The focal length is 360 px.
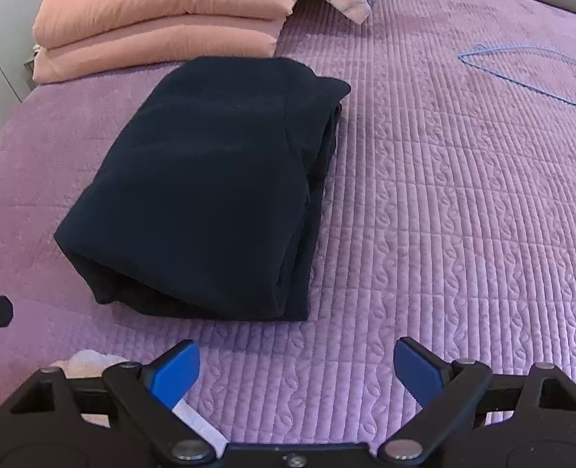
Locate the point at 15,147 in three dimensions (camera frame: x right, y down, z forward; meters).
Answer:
(-0.565, -0.188, 0.579)

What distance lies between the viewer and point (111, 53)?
611 millimetres

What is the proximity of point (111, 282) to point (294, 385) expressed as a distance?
0.637 ft

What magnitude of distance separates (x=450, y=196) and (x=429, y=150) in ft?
0.25

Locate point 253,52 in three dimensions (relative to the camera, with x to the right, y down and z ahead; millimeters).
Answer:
(-60, -312, 567)

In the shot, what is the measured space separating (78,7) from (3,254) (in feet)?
1.64

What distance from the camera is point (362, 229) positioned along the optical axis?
0.36 metres

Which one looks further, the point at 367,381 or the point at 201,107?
the point at 201,107

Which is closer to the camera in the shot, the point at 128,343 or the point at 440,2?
the point at 128,343

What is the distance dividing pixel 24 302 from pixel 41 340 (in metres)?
0.07

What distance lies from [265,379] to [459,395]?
23.8 cm

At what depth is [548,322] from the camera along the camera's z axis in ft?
0.91

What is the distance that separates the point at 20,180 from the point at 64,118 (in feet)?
0.51

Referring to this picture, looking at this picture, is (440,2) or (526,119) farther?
(440,2)

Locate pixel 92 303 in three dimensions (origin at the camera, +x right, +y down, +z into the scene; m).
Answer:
(-0.213, 0.072, 0.347)

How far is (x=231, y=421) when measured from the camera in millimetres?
268

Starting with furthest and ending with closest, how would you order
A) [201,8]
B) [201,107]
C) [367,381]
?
[201,8]
[201,107]
[367,381]

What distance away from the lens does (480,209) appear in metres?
0.36

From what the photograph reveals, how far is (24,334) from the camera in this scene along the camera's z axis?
0.34 metres

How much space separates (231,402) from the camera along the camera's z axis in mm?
276

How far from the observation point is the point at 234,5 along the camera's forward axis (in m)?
0.54

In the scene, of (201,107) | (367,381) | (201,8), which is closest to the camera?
(367,381)

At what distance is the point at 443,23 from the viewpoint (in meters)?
0.62
